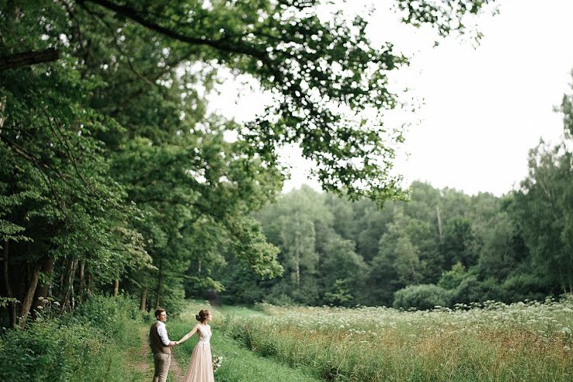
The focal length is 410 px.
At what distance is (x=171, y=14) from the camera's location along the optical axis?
4734 mm

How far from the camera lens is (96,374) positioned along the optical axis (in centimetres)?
819

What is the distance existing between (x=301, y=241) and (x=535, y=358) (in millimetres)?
57127

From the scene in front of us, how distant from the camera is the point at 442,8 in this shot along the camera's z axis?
198 inches

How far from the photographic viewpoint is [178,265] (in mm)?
28629

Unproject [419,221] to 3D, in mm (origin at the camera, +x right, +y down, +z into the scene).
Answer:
(21722, 4896, 65743)

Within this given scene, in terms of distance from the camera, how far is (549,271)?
33.6 m

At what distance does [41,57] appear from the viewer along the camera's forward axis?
526 centimetres

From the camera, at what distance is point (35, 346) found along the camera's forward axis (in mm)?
8235

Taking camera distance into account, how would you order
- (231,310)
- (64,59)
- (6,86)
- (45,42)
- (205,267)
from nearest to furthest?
(6,86)
(64,59)
(45,42)
(205,267)
(231,310)

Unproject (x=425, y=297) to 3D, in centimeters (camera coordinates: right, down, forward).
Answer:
(1491, 1143, 4356)

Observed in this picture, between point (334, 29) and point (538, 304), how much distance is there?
14.5 metres

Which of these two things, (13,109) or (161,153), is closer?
(13,109)

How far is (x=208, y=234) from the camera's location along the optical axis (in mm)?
24162

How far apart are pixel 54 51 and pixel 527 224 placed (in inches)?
1555

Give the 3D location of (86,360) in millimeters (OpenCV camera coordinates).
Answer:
(-4271, 3623, 9083)

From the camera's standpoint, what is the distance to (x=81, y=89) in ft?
24.1

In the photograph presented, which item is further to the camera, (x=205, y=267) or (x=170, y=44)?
(x=205, y=267)

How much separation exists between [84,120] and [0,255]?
9240mm

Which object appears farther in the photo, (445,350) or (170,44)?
(445,350)

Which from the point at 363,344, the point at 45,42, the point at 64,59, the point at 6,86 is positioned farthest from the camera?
the point at 363,344

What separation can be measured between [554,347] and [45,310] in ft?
52.7

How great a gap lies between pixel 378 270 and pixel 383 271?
1.10 m
